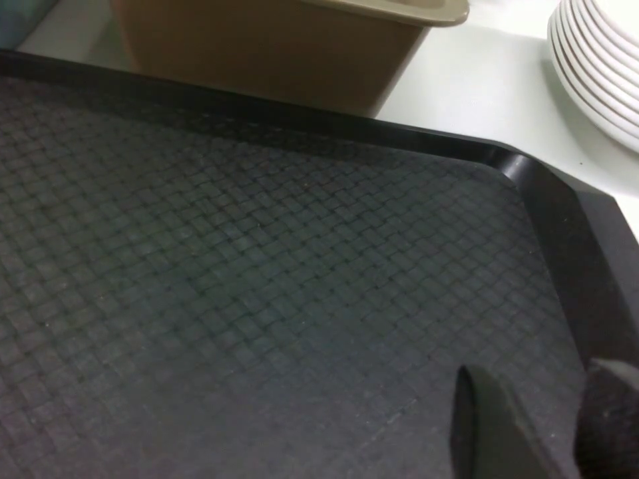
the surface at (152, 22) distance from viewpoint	36 cm
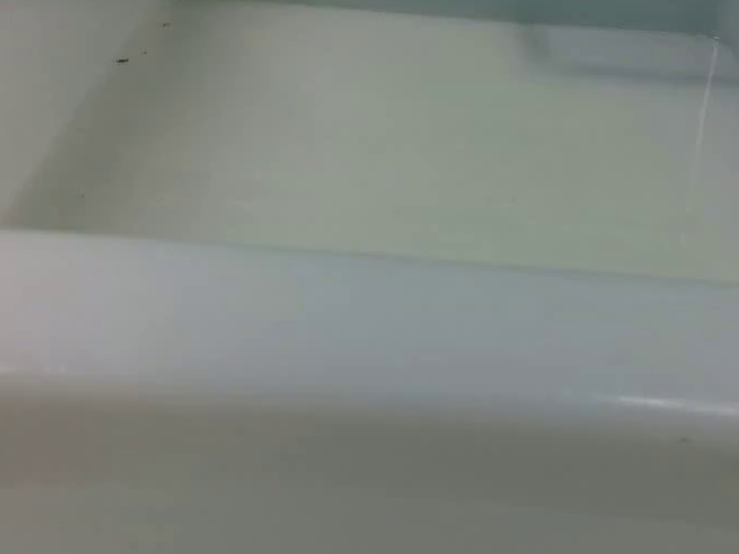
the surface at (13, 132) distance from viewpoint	41 cm
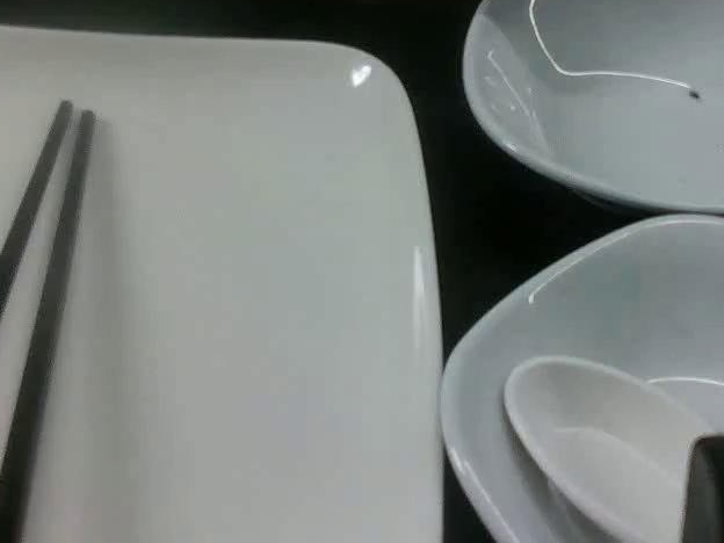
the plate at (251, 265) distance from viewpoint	29 cm
